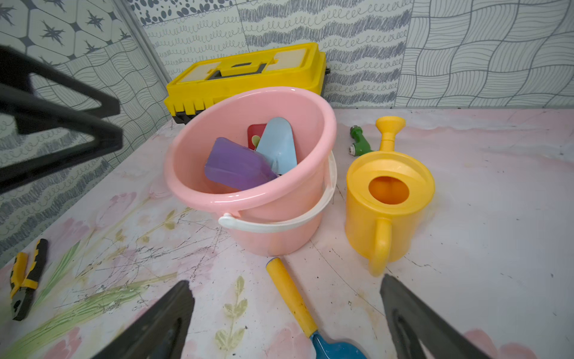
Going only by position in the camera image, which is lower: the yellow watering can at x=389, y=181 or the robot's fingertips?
The robot's fingertips.
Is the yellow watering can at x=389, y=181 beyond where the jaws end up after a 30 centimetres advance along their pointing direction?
No.
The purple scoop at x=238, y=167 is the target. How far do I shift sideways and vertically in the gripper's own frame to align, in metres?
left: 0.065 and down: 0.026
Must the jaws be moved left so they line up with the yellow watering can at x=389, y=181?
No.
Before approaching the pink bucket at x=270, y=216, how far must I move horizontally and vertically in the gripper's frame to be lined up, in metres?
left: 0.016 and down: 0.041
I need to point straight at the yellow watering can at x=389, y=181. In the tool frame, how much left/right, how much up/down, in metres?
right: 0.127 and down: 0.028
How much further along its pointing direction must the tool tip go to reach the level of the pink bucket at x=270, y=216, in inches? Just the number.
4.2
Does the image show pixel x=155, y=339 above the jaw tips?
No.
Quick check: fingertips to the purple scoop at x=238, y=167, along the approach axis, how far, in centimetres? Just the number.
18.8
